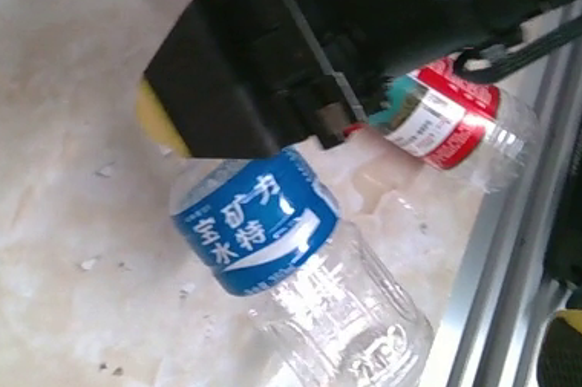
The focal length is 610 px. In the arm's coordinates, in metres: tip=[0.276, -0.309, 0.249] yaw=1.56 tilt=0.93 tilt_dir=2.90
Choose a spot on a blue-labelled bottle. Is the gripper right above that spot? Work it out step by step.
Blue-labelled bottle: pixel (258, 219)
Where the gripper would land: (98, 379)
Gap right in the picture ~ 0.045 m
Gap up in the picture ~ 0.056 m
Picture right, in the arm's axes = (cos(yaw), sin(yaw)) = (cos(1.56), sin(1.56)) = (0.011, 1.000)
Picture up, in the arm's axes = (-sin(yaw), cos(yaw)) = (-1.000, 0.011)
Move = gap right * picture right + gap up * picture up = 0.045 * (0.011, 1.000) + 0.056 * (-1.000, 0.011) = (-0.056, 0.046) m
New position = tip + move = (0.276, -0.309) + (-0.056, 0.046) = (0.220, -0.263) m
Length of the move = sqrt((-0.056)**2 + 0.046**2) = 0.072 m
Lined up (within 0.02 m)? 0.072 >= 0.02, so no
